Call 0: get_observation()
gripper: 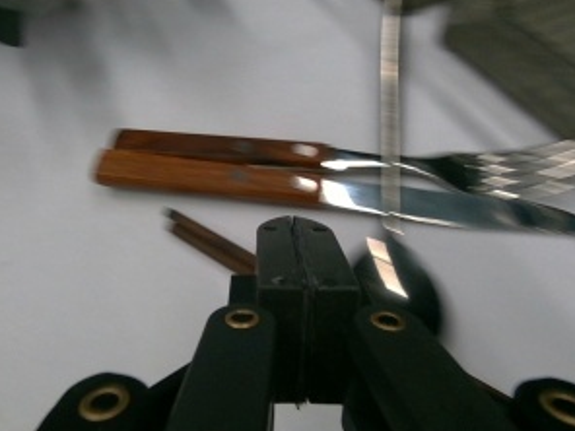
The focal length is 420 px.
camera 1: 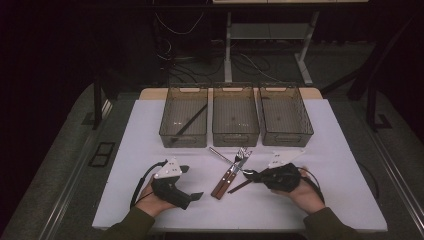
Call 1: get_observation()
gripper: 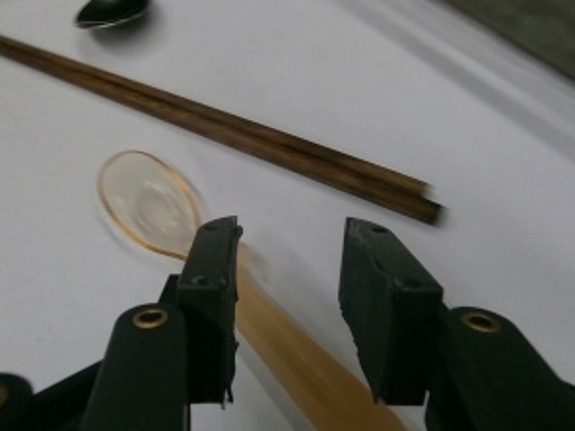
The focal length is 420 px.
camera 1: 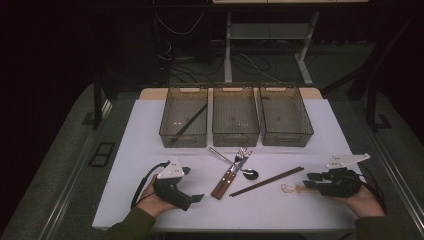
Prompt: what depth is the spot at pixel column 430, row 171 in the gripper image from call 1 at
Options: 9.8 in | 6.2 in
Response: 6.2 in

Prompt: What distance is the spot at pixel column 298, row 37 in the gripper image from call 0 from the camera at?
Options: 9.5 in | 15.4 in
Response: 9.5 in

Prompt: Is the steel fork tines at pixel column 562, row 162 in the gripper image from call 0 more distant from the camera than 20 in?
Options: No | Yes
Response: No

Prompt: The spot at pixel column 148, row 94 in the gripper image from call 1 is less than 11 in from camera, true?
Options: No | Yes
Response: Yes

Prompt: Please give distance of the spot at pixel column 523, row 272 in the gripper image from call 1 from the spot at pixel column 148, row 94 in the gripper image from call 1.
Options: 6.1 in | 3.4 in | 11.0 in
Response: 6.1 in

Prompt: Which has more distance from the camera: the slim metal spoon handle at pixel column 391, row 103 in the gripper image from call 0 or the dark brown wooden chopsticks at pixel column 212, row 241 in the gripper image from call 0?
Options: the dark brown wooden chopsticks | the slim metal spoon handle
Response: the slim metal spoon handle

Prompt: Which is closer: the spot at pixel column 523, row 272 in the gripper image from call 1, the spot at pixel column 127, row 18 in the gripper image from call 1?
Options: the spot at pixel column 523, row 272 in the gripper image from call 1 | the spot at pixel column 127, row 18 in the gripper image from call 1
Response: the spot at pixel column 523, row 272 in the gripper image from call 1

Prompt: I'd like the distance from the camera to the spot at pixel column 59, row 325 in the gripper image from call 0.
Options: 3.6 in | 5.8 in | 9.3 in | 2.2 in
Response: 5.8 in

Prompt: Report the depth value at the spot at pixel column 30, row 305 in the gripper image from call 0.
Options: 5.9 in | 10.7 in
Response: 5.9 in

